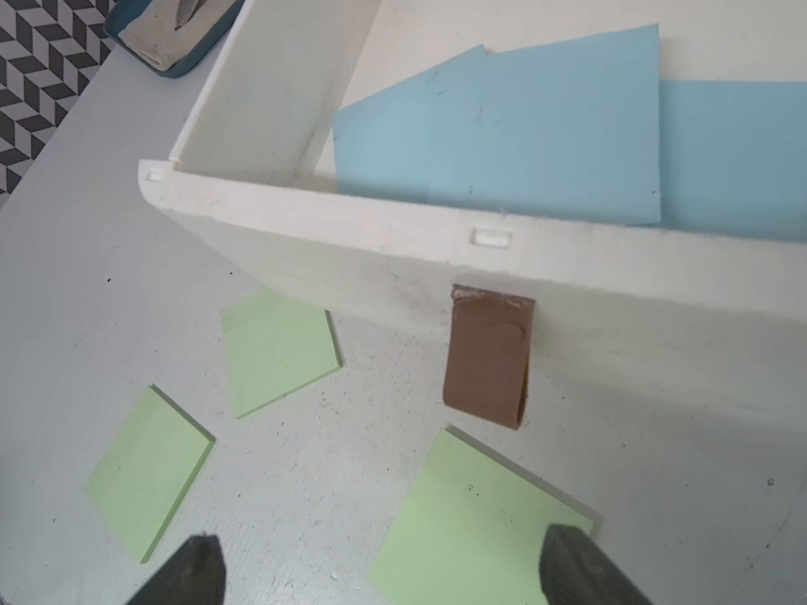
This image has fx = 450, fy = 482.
[INFO] the blue sticky note near x=393, y=129 or the green sticky note near x=142, y=477 closer to end-of-arm tool: The blue sticky note
[INFO] the paper near x=281, y=353 left-right offset from the gripper axis: Left: 2 in
[INFO] sensor-to-paper near x=281, y=353 distance: 11 in
